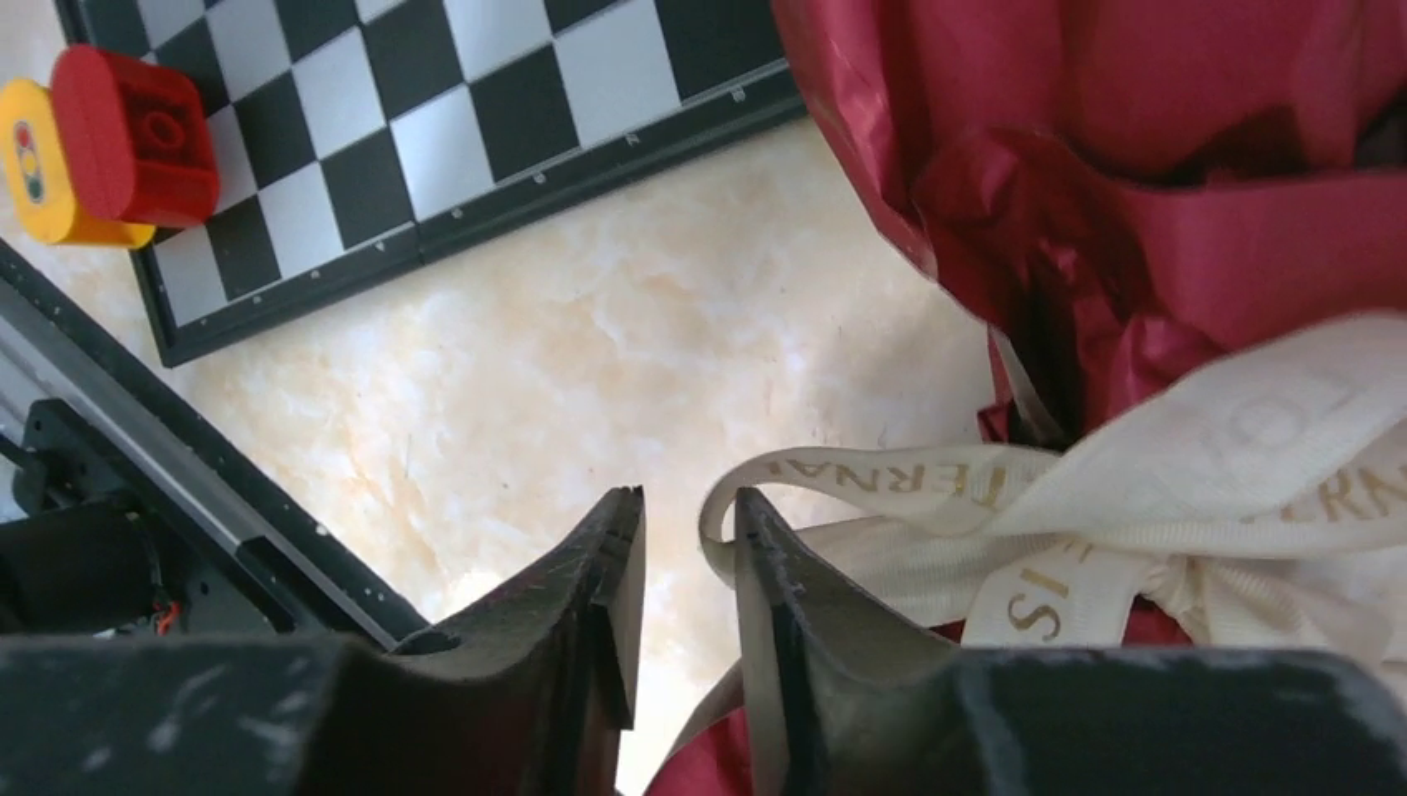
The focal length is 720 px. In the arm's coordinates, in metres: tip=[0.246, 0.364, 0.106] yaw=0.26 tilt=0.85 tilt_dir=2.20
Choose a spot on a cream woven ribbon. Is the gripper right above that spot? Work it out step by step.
Cream woven ribbon: pixel (1218, 506)
Spot straight below the gripper: (796, 442)
Gap right in the picture ≈ 0.092 m
Gap up in the picture ≈ 0.010 m, after correcting for the viewing angle (in raw pixels, the point is below the landing spot)
Picture right, in the arm's axes = (cos(yaw), sin(yaw)) = (cos(0.26), sin(0.26)) = (0.966, 0.257)
Picture up, in the arm's axes = (-sin(yaw), cos(yaw)) = (-0.257, 0.966)
Move = gap right × picture right + gap up × picture up = 0.092 × (0.966, 0.257) + 0.010 × (-0.257, 0.966) = (0.086, 0.033) m
New position = tip + move = (0.246, 0.364) + (0.086, 0.033) = (0.332, 0.397) m
Distance to move = √(0.086² + 0.033²) = 0.092 m
Lined up (within 0.02 m)? 0.092 ≥ 0.02, so no
